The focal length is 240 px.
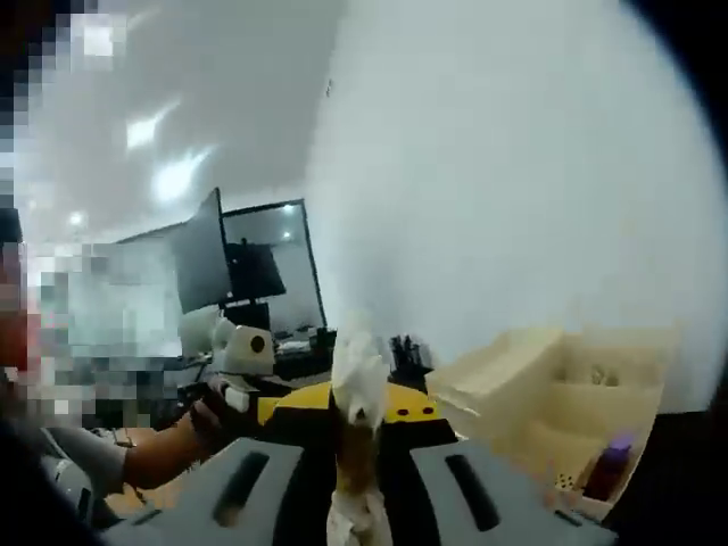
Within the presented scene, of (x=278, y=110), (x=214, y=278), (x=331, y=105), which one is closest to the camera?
(x=214, y=278)

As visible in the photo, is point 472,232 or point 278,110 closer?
point 472,232

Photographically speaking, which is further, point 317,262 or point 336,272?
point 317,262

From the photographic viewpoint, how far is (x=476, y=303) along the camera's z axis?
0.52 metres

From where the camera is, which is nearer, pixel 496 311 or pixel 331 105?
pixel 496 311

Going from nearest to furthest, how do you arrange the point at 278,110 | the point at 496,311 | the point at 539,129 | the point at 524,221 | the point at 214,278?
the point at 539,129 → the point at 524,221 → the point at 496,311 → the point at 214,278 → the point at 278,110

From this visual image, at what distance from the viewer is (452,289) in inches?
23.89

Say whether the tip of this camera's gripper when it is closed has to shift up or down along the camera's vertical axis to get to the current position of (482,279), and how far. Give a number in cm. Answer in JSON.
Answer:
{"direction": "up", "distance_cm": 4.0}

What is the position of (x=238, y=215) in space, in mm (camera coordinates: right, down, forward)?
(-1550, -716, 2697)

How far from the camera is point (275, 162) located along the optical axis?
2.05 metres

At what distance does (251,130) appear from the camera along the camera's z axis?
1559 mm

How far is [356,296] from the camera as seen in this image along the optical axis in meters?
1.44

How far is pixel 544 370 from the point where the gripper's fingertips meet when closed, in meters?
0.30

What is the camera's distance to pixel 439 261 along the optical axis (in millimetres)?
641

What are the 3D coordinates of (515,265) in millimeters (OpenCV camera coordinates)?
(300, -13, 400)

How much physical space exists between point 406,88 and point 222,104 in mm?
1427

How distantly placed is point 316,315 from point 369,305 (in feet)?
5.20

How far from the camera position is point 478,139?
412mm

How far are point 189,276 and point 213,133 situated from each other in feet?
4.43

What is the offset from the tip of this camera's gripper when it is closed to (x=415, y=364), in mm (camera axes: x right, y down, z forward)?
(168, 249, 612)

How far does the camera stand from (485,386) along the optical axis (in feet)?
0.80

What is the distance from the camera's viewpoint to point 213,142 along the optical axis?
1508 mm

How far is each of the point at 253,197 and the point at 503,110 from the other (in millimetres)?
2702

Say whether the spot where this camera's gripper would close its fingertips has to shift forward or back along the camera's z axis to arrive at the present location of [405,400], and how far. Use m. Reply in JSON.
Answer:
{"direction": "back", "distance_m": 0.031}

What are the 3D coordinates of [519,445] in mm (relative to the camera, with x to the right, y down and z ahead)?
(229, 252, 223)

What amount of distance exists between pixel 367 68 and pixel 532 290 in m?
1.03

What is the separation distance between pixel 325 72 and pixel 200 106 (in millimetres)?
923
